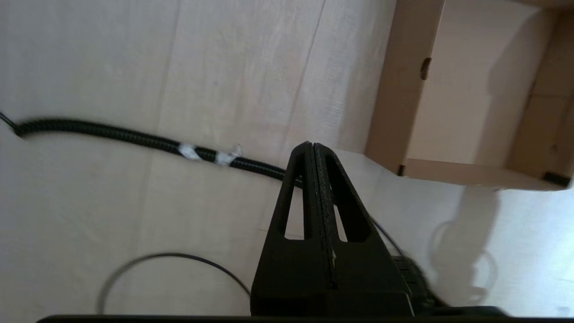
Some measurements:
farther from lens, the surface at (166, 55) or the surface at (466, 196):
the surface at (466, 196)
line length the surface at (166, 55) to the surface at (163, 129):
112 millimetres
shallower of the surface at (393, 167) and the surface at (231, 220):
the surface at (393, 167)
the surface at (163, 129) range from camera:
460 millimetres
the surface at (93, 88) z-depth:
422 millimetres
